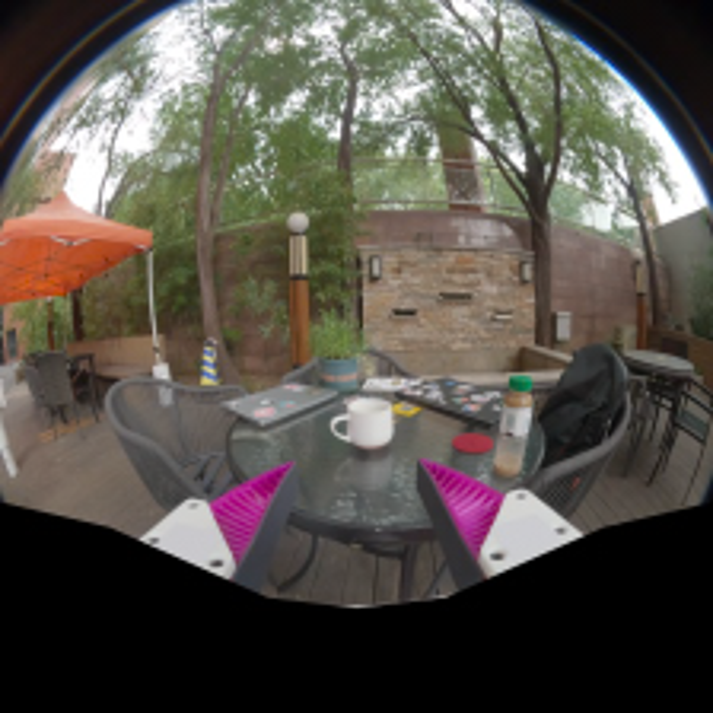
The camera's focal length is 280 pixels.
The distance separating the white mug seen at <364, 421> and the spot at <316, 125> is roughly 14.4 feet.
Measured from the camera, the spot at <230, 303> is 12.2 feet away.
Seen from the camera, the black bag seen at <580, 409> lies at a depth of 1.9 feet.
